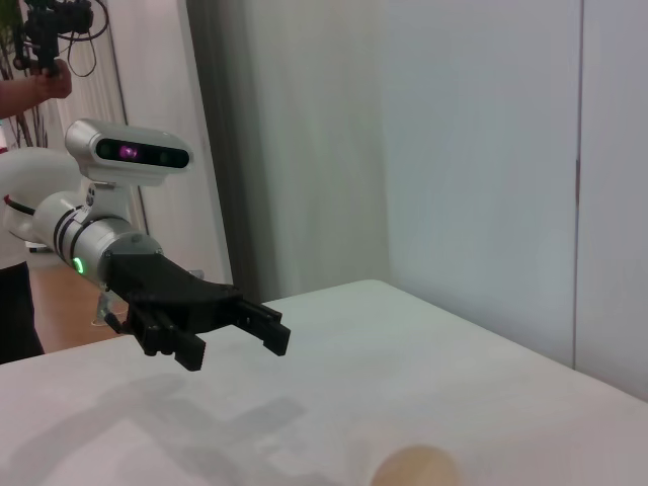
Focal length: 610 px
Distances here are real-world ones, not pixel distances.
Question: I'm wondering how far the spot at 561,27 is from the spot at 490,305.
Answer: 34.6 centimetres

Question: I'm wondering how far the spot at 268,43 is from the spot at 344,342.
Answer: 100.2 centimetres

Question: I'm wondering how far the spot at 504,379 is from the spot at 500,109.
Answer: 30.5 centimetres

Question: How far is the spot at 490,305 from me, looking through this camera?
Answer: 79.6 centimetres

